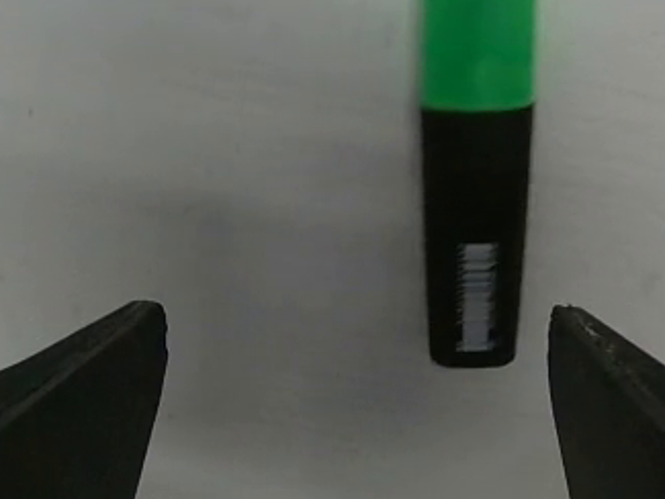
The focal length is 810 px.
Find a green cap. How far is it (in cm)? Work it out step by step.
Location: (475, 1)
Endpoints: (422, 37), (533, 37)
Size in the image = 533 - 422 = 111 px
True size ≈ 2.5 cm
Distance = focal length · true size / size in the image = 810 · 2.5 / 111 = 18.2 cm
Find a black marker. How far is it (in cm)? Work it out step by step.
Location: (475, 82)
Endpoints: (424, 165), (528, 165)
Size in the image = 528 - 424 = 104 px
True size ≈ 2.5 cm
Distance = focal length · true size / size in the image = 810 · 2.5 / 104 = 19.5 cm
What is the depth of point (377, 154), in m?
0.208
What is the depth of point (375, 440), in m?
0.241
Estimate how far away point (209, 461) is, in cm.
24.4
